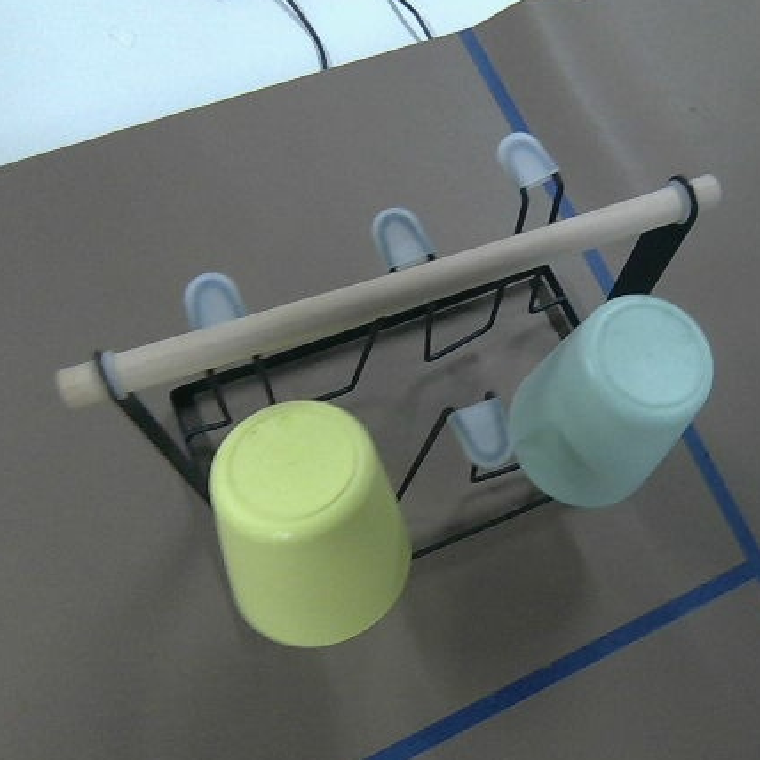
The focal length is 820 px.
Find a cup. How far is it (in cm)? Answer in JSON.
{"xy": [313, 537], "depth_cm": 28.0}
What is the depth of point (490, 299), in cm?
49.9
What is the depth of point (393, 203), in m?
0.512
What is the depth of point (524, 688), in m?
0.431
